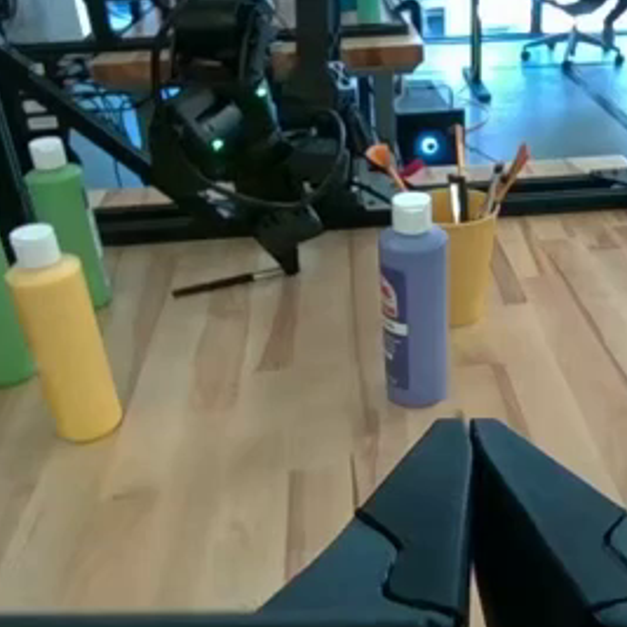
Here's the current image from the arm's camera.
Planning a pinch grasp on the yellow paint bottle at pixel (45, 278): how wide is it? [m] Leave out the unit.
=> 0.045
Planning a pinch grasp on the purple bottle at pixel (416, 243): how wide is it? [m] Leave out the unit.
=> 0.046
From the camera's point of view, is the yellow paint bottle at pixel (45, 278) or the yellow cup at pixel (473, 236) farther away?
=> yellow cup
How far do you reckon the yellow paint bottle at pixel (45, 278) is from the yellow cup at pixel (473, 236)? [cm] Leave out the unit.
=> 32.7
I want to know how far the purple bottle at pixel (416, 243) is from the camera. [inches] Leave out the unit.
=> 20.8
